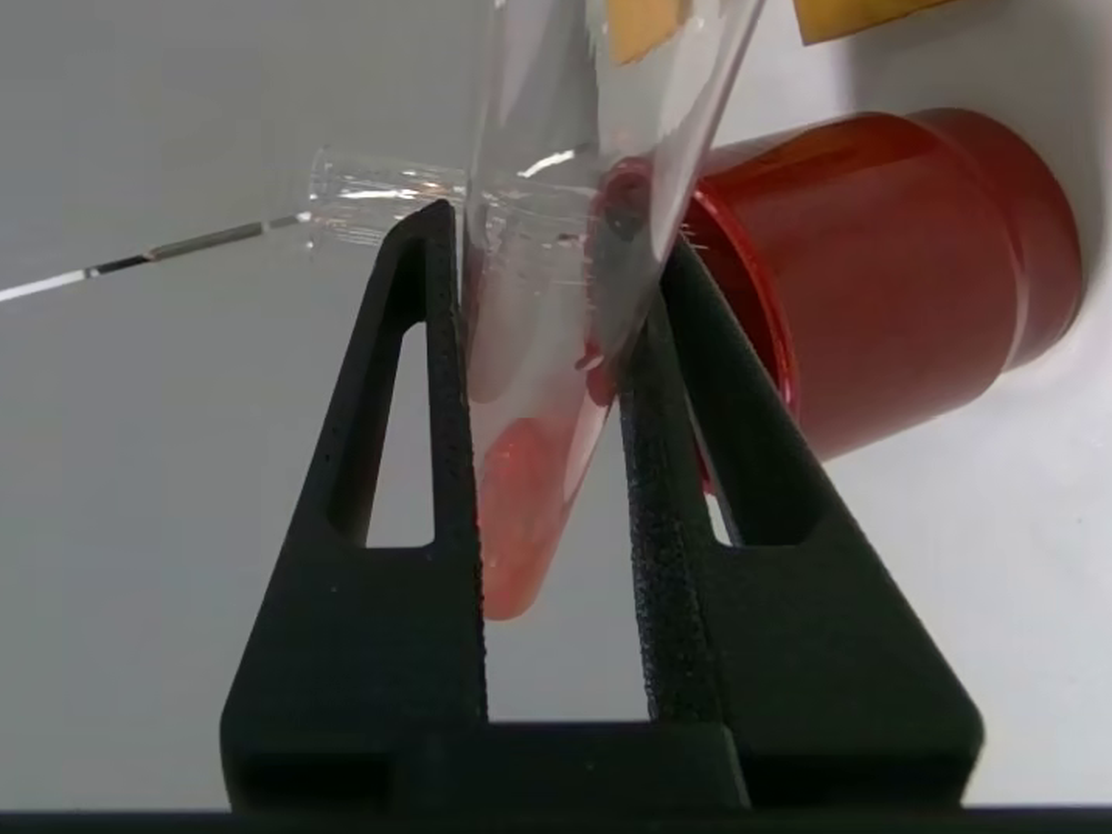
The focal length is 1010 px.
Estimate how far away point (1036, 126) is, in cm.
23.5
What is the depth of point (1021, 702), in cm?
29.3
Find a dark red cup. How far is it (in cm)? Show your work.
Location: (876, 224)
Opposite edges: (821, 125), (981, 392)
Span in pixels = sqrt((981 - 821)^2 + (392 - 125)^2) = 311 px
Actual span: about 7.1 cm
Distance = focal length * actual span / span in pixels = 1010 * 7.1 / 311 = 23.1 cm
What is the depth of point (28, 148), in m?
0.38
